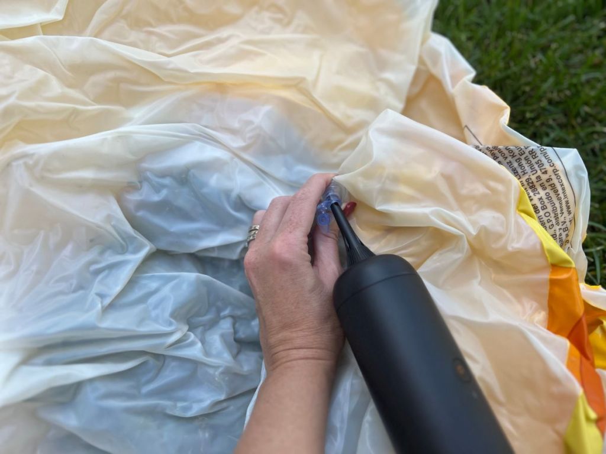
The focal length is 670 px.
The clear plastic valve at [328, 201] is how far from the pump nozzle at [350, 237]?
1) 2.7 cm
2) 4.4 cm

2

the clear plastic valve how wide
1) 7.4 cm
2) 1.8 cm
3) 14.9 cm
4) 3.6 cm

2

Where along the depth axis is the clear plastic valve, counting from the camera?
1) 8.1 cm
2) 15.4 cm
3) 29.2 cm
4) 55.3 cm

4

